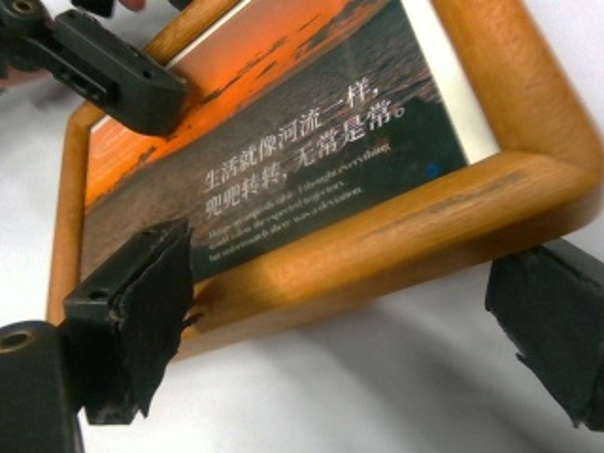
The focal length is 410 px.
the spot at pixel (535, 125) range from camera:
0.07 m
the spot at pixel (38, 172) camera range:
0.22 m
viewer distance to the spot at pixel (210, 236):
0.11 m
the spot at pixel (112, 310) depth estimate:
0.06 m
the spot at pixel (414, 289) / the spot at pixel (227, 435) distance:
0.07 m
the spot at pixel (227, 435) depth:
0.13 m
direct distance the spot at pixel (210, 236)–the spot at pixel (38, 172):
0.16 m
the spot at pixel (414, 289) camera range:
0.13 m
